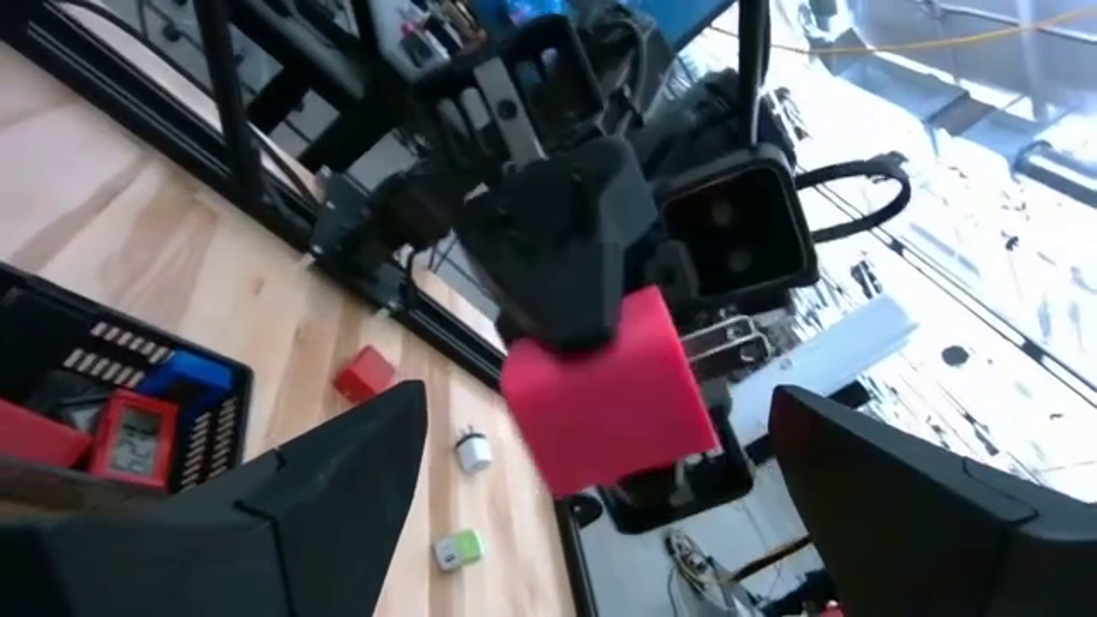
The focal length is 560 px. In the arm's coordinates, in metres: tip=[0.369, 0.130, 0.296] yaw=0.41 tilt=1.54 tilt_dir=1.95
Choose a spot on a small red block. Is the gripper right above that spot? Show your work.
Small red block: at (40, 439)
Where the gripper would land: (601, 406)
Gap right in the picture ≈ -0.095 m
Gap up in the picture ≈ 0.140 m (measured parallel to the ground, though from here the point appears below the landing spot)
Picture right, in the arm's axes = (cos(yaw), sin(yaw)) = (cos(0.41), sin(0.41)) = (0.917, 0.399)
Picture up, in the arm's axes = (-sin(yaw), cos(yaw)) = (-0.399, 0.917)
Move = gap right * picture right + gap up * picture up = -0.095 * (0.917, 0.399) + 0.140 * (-0.399, 0.917) = (-0.143, 0.090) m
Target = tip + move = (0.369, 0.130) + (-0.143, 0.090) = (0.226, 0.220) m
Distance to move = sqrt((-0.143)^2 + 0.090^2) = 0.169 m
Lined up (within 0.02 m)? 0.169 >= 0.02, so no
